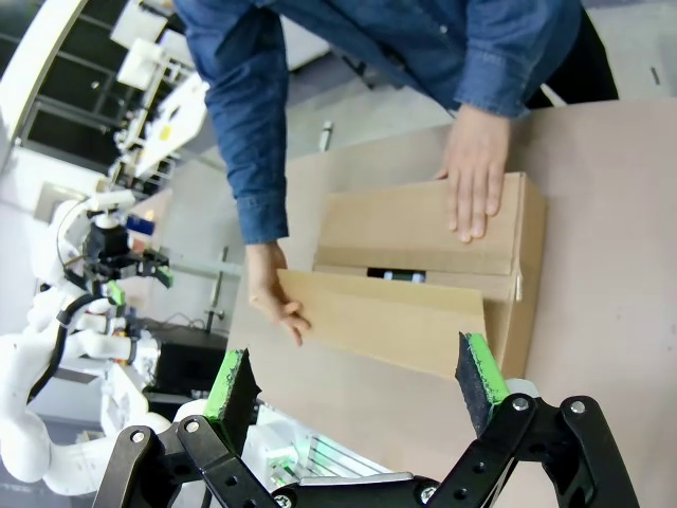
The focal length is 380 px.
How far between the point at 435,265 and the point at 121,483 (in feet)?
1.449

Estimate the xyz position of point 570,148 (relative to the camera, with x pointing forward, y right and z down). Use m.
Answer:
(0.466, 0.328, -0.160)

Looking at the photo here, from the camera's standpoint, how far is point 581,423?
8.2 cm

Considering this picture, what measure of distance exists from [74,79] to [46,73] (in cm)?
44.8

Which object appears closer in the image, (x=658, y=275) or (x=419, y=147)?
(x=658, y=275)

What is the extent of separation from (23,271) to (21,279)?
11.6 centimetres

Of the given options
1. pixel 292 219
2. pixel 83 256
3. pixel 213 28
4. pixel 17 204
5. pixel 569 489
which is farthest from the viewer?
pixel 17 204

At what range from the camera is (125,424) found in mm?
1660

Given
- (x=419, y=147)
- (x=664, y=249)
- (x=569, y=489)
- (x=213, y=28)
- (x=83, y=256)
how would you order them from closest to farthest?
(x=569, y=489) < (x=664, y=249) < (x=213, y=28) < (x=83, y=256) < (x=419, y=147)

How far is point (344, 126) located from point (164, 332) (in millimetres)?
1621

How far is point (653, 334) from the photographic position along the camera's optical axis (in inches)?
13.49

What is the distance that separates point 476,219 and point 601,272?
18.1 cm

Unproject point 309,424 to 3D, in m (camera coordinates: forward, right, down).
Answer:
(0.717, -0.059, 0.321)

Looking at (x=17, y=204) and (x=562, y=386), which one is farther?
(x=17, y=204)

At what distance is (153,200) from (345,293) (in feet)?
5.467

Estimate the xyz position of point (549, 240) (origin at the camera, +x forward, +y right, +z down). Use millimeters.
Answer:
(470, 283, -28)

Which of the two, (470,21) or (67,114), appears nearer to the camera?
(470,21)

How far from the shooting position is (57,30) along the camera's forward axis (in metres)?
3.250

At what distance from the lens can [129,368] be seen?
1.887 metres

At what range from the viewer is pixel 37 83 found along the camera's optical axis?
11.315 feet

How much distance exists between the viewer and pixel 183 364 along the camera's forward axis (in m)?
1.759

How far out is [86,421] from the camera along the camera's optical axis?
4063 millimetres

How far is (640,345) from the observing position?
0.352m
